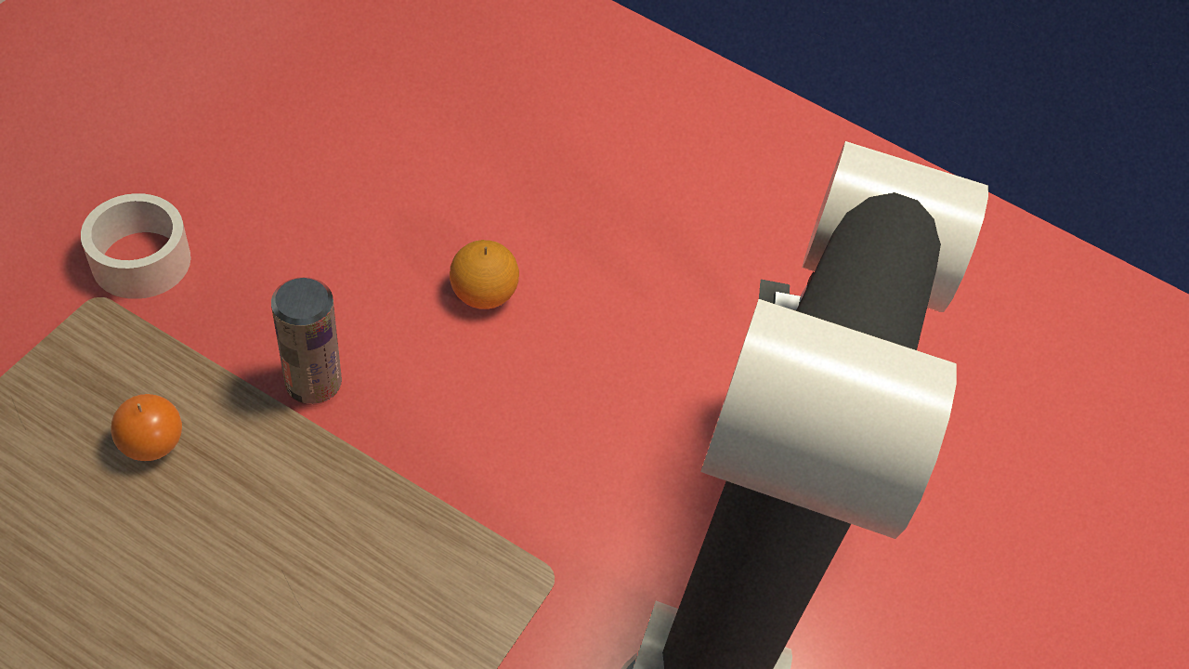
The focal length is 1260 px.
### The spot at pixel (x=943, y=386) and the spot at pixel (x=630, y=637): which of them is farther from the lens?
The spot at pixel (x=630, y=637)

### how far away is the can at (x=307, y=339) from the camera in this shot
1.098 m

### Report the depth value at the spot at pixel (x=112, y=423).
1.103 m

